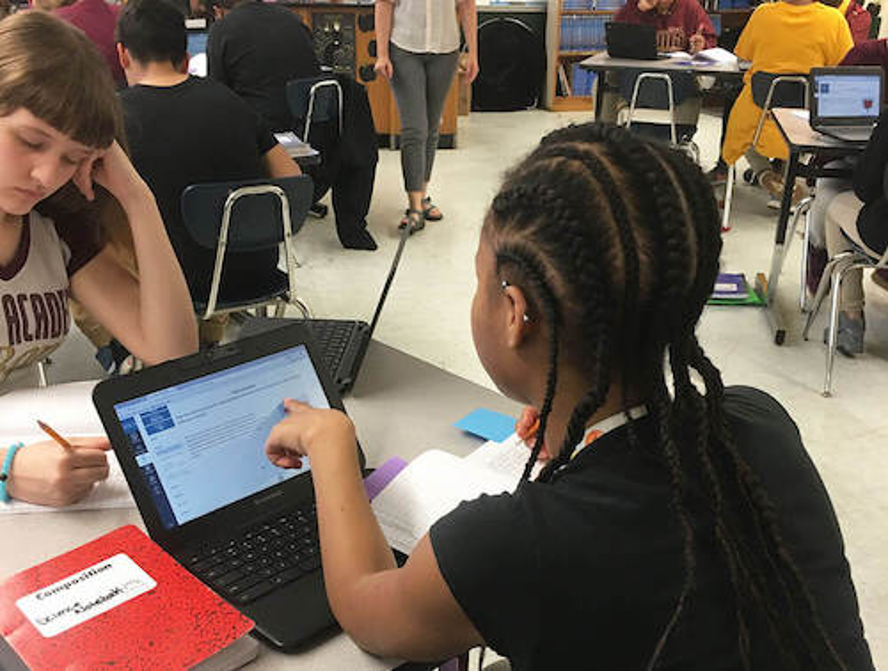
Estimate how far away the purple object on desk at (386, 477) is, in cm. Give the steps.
Endpoints: (369, 499), (407, 462)
Real size: about 6.9 cm
Size in the image = sqrt((407 - 369)^2 + (499 - 462)^2) = 53 px
Focal length: about 860 px
Depth = focal length * real size / size in the image = 860 * 6.9 / 53 = 112.0 cm
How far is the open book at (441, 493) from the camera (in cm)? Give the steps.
Endpoints: (380, 528), (522, 441)
Real size: about 21.1 cm
Size in the image = sqrt((522 - 380)^2 + (528 - 441)^2) = 167 px
Depth = focal length * real size / size in the image = 860 * 21.1 / 167 = 108.7 cm
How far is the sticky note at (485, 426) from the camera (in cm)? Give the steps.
Endpoints: (461, 418), (513, 433)
Real size: about 7.9 cm
Size in the image = sqrt((513 - 461)^2 + (433 - 418)^2) = 54 px
Depth = focal length * real size / size in the image = 860 * 7.9 / 54 = 125.8 cm
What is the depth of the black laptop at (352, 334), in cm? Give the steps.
Endpoints: (410, 221), (344, 393)
Real size: about 30.7 cm
Size in the image = sqrt((410 - 344)^2 + (393 - 221)^2) = 184 px
Depth = focal length * real size / size in the image = 860 * 30.7 / 184 = 143.5 cm
